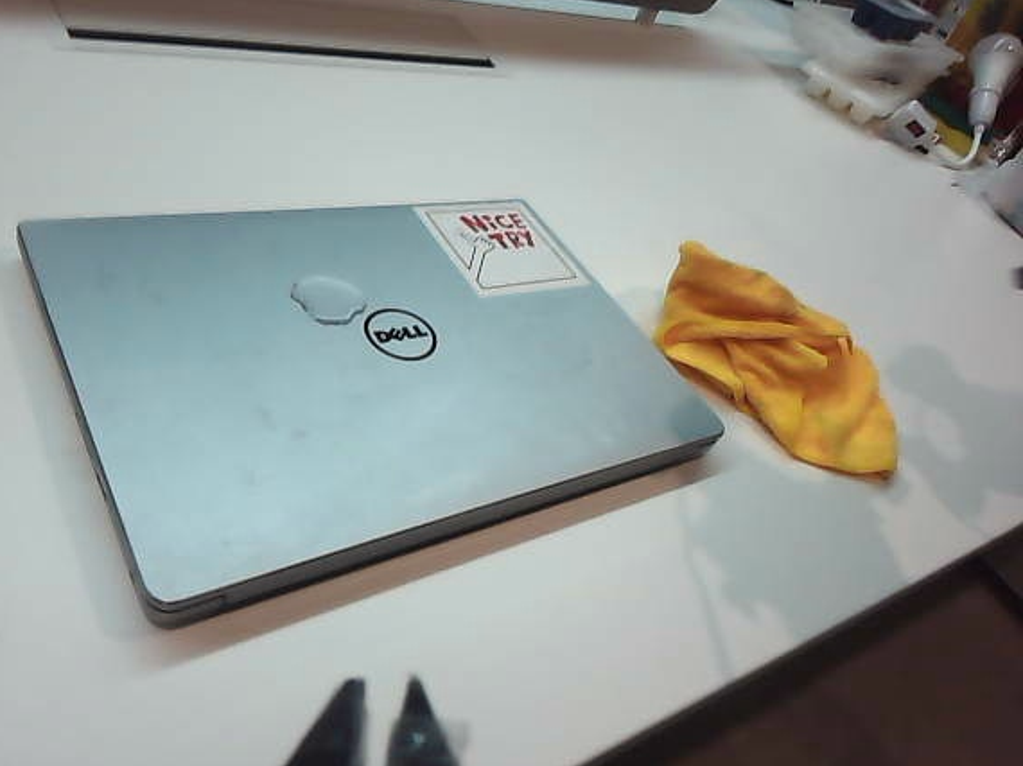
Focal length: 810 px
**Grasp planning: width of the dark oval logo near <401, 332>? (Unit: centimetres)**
Around 4.0 cm across.

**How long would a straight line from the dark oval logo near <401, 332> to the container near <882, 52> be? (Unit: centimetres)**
It comes to 83.7 cm.

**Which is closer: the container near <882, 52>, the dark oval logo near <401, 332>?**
I'd say the dark oval logo.

